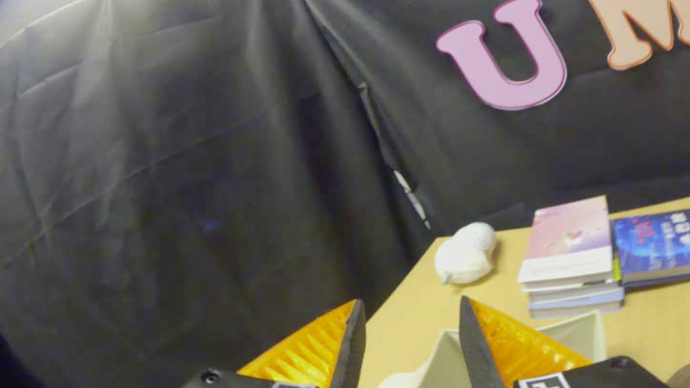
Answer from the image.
Taking depth into account, the point at (354, 67) and the point at (171, 95) are 59.0 centimetres apart.
Of the point at (171, 95) and the point at (382, 92), the camera is farther from the point at (382, 92).
Seen from the camera, the point at (354, 67) lies at a depth of 96.1 centimetres.
The distance between the lens and the point at (447, 79) is 77.7 centimetres.
